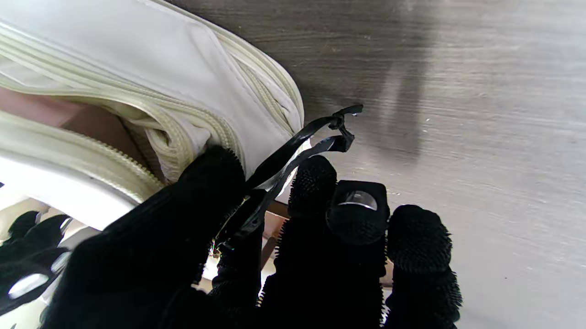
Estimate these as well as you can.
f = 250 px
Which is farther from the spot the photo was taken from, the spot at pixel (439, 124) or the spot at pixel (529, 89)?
The spot at pixel (439, 124)
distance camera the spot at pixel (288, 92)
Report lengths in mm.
About 115 mm
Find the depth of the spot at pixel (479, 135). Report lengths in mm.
About 100 mm
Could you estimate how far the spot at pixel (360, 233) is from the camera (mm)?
About 84 mm
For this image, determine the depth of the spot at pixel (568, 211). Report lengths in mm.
About 105 mm
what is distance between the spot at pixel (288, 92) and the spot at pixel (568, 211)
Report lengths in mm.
About 132 mm
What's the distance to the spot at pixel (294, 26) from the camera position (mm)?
About 104 mm
